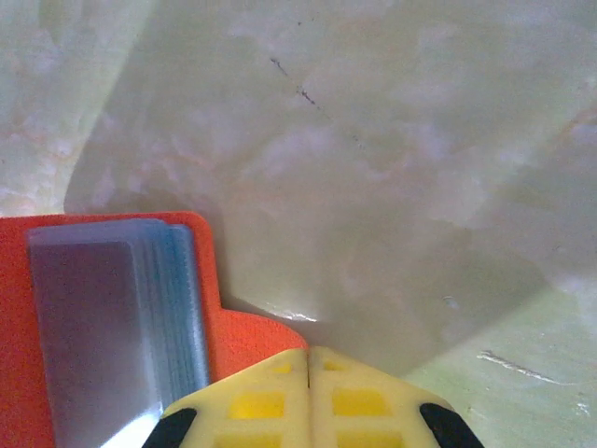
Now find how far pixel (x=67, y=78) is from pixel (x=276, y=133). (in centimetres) Looks like 8 cm.
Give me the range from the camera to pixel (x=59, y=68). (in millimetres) It's about 128 mm away.
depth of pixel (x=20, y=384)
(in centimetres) It's about 10 cm away.
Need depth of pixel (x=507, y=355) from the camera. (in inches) Around 3 in.
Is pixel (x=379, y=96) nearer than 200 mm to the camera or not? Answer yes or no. yes
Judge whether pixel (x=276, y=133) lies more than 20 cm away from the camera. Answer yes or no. no
